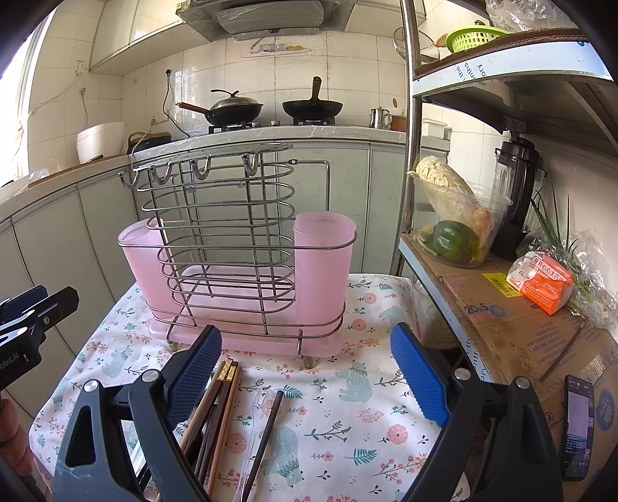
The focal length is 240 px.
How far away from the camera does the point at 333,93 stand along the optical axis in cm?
118.9

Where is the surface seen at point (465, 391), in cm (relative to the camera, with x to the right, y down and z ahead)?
(5.2, 4.2, 5.7)

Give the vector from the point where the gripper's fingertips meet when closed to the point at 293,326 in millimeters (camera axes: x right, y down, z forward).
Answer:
(-18, 38, 142)

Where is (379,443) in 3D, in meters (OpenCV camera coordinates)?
(0.068, 0.172, 0.171)

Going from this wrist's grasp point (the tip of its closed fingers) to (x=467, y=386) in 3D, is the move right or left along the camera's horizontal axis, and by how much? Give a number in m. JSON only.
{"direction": "right", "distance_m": 0.053}

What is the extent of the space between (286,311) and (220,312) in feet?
0.292

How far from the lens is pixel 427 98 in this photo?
0.380 metres

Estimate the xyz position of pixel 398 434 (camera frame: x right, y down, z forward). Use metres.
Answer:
(0.089, 0.167, 0.176)

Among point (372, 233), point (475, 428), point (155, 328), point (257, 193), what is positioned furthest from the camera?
point (372, 233)

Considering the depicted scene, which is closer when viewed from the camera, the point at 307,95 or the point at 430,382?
the point at 430,382

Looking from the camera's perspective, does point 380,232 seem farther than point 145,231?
Yes

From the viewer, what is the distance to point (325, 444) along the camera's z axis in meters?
0.176

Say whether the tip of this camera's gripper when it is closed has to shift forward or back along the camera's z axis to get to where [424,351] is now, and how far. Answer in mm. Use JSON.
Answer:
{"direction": "back", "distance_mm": 45}

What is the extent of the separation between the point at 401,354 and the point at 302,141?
93.0 cm

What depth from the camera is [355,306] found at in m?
0.352

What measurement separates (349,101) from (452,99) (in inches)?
42.78

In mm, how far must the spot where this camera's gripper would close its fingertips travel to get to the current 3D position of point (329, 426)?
142

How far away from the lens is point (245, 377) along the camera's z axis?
24.9 cm

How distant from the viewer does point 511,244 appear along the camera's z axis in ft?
1.331

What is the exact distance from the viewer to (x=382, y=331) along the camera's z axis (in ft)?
0.982

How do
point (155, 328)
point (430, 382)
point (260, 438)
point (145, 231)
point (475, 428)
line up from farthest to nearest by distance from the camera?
1. point (155, 328)
2. point (145, 231)
3. point (260, 438)
4. point (430, 382)
5. point (475, 428)

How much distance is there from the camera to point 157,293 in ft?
0.824

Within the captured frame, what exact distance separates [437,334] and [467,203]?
33.4cm

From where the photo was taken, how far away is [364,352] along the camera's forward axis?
0.894 ft

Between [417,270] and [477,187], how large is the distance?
25.9 cm

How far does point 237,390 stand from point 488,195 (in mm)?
601
